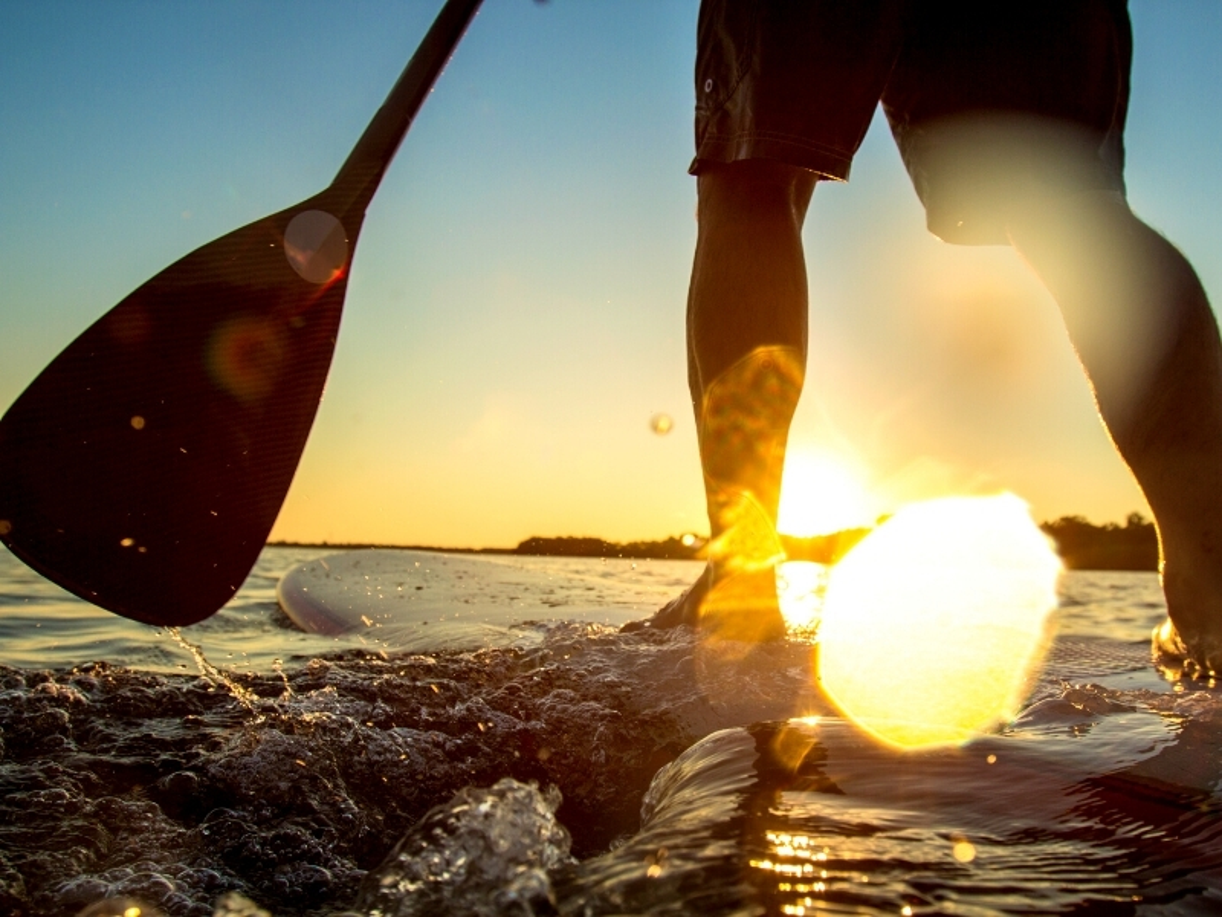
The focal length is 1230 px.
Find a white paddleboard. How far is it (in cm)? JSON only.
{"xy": [469, 595], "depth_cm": 184.5}
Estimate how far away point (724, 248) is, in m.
1.135
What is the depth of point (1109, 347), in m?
1.126
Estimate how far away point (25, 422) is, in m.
0.920
